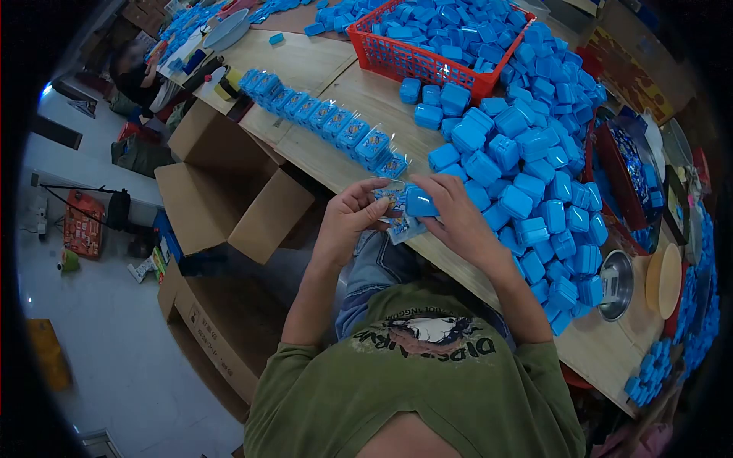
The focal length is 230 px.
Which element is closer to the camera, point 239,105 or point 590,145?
point 590,145

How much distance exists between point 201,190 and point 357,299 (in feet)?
2.76

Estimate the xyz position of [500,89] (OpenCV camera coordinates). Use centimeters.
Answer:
(30.2, -35.2, 42.3)

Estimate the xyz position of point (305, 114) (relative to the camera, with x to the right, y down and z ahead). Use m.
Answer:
(-0.145, -0.250, 0.422)

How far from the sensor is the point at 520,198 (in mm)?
338

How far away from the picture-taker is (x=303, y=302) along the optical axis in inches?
12.76

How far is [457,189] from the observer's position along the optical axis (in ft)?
0.89

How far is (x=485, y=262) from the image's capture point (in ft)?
0.91

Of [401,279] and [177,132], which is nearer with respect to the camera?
[401,279]

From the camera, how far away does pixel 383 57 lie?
0.44m

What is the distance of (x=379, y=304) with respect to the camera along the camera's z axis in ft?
1.50

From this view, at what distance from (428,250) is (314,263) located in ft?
0.76

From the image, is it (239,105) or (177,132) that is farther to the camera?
(177,132)

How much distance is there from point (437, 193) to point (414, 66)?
369 millimetres

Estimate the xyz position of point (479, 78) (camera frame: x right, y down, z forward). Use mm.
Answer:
(192, -290, 330)

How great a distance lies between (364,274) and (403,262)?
0.333 feet

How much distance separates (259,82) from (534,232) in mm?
642

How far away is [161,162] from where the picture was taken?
4.844ft

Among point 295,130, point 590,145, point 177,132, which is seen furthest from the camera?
point 177,132

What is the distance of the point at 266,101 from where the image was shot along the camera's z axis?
44.2 centimetres

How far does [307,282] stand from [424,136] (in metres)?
0.38

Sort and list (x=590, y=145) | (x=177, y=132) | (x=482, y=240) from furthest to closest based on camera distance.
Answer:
(x=177, y=132)
(x=590, y=145)
(x=482, y=240)

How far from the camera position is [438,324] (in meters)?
0.32
